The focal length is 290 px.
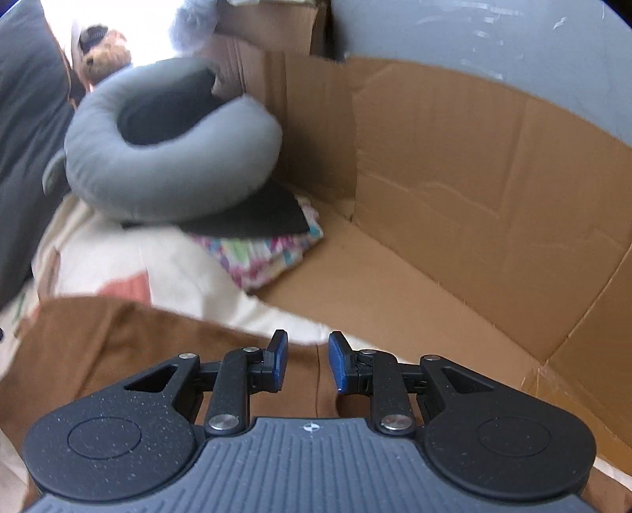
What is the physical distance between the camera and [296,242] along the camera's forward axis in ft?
1.096

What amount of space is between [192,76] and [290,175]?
0.211 m

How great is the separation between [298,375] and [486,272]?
0.200 meters

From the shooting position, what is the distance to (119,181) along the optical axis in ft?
0.769

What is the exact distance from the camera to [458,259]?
27.3cm

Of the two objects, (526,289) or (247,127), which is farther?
(247,127)

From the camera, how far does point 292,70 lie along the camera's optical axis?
292 millimetres

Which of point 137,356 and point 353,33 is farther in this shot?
point 353,33

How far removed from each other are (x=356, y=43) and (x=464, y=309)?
317mm

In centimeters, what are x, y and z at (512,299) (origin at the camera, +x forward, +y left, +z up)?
(23.3, -19.2, -3.0)

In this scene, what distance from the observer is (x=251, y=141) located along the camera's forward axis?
288 millimetres

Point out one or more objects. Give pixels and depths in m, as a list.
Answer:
- grey neck pillow (170,158): 0.248 m

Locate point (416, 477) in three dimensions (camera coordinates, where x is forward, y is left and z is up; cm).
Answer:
(4.0, -1.9, -3.7)

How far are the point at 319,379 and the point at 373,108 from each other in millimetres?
258

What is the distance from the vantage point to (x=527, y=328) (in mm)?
226

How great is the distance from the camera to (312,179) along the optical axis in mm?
404

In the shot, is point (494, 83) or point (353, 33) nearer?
point (494, 83)

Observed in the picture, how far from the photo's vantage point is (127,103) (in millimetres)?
274
